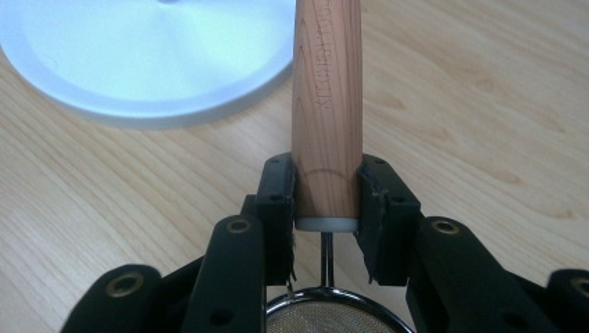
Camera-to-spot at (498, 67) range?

9 inches

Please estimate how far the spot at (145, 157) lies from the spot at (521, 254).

9 inches

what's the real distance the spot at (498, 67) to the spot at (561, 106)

2 inches

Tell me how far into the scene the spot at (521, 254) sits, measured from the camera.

7 inches

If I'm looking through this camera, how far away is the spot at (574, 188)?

7 inches

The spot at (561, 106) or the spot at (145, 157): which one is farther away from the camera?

the spot at (561, 106)

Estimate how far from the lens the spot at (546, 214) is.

7 inches

